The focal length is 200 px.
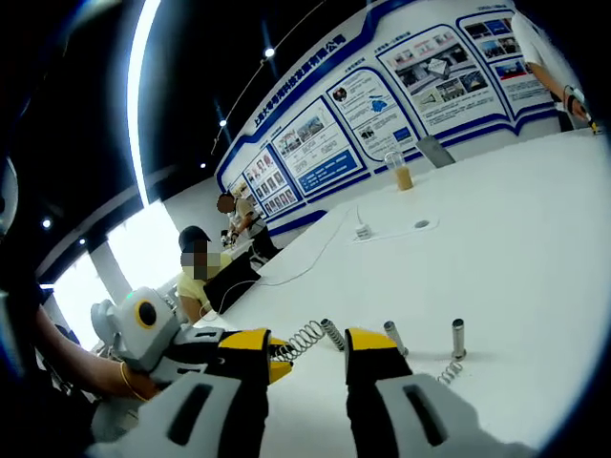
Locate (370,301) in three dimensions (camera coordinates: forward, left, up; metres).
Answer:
(0.308, -0.102, -0.109)

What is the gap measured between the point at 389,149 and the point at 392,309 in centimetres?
210.3

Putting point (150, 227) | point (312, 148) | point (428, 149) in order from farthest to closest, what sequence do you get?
point (150, 227) > point (312, 148) > point (428, 149)

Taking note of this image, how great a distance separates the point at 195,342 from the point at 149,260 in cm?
458.7

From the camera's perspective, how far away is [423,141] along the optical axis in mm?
958

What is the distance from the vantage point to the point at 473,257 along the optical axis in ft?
0.787

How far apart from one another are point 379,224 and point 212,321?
2.117ft

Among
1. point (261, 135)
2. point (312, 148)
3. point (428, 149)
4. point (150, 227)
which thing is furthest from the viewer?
point (150, 227)

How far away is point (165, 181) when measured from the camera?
3.675 metres

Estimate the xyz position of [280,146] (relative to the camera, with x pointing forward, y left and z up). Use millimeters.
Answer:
(2829, 436, 1367)

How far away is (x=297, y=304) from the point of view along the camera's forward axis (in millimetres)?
428

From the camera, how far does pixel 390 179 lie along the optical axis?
6.962ft

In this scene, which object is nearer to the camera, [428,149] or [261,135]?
[428,149]

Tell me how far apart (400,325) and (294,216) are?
335.4 cm

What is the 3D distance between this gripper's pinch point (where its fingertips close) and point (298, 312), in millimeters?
290

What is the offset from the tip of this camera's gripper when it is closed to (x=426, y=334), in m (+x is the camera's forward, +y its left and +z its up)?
(0.064, -0.137, -0.056)

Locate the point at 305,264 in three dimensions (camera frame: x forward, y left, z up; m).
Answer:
(0.639, 0.012, -0.092)

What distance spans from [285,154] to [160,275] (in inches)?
140.65

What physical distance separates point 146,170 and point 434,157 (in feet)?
14.392

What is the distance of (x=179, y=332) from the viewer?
163 mm

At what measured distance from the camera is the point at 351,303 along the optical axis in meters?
0.332

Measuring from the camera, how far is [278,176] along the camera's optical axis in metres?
3.228

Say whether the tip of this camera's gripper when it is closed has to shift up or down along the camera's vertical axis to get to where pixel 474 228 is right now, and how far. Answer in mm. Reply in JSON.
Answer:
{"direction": "up", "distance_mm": 76}

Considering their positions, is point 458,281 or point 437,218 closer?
point 458,281

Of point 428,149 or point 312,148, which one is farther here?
point 312,148

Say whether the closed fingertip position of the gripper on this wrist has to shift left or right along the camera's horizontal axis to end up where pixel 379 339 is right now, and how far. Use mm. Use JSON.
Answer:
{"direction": "right", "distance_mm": 31}

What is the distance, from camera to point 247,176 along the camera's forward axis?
12.183ft
